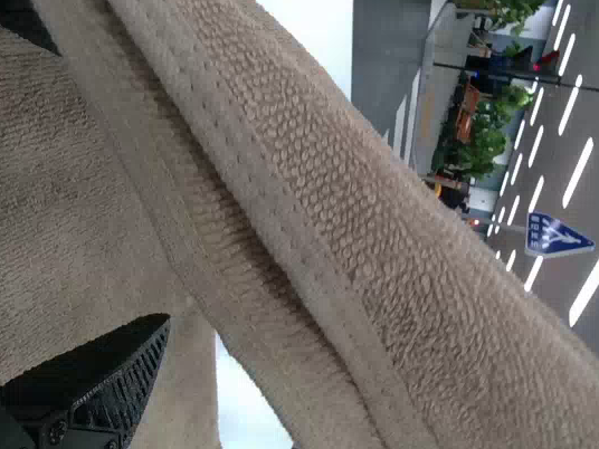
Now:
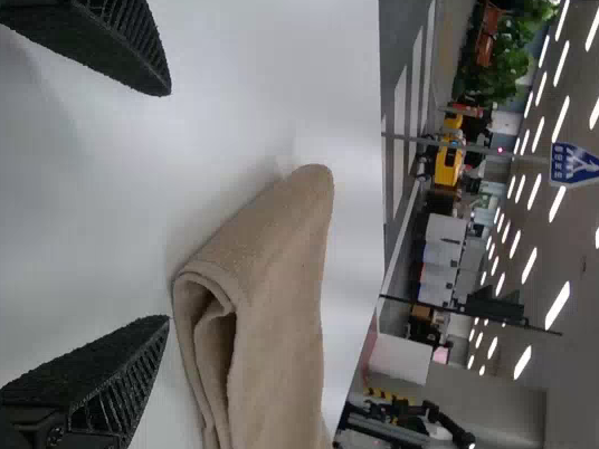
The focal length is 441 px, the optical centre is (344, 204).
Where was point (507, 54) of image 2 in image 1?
[486, 133]
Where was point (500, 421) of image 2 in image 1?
out of view
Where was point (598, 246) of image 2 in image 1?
[573, 324]
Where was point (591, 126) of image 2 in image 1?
[565, 205]
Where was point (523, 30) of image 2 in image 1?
[501, 113]
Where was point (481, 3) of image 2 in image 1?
[462, 85]
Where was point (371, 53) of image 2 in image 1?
[341, 21]
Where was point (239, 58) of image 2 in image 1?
out of view
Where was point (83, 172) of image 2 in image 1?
out of view
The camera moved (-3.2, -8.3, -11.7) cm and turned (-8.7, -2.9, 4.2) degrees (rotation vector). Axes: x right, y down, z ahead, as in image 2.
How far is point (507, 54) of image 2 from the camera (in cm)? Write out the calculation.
Match in image 1: (486, 133)
Lens distortion: small
Without the rotation = (486, 133) rotated by (8.7, 2.9, -4.2) degrees = (509, 48)
Disparity in y = 48 - 54 = -6 px, too small to triangulate
Depth ≈ 1029.8 cm
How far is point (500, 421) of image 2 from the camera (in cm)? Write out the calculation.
Match in image 1: out of view, so can't triangulate
Depth ≈ 613.4 cm
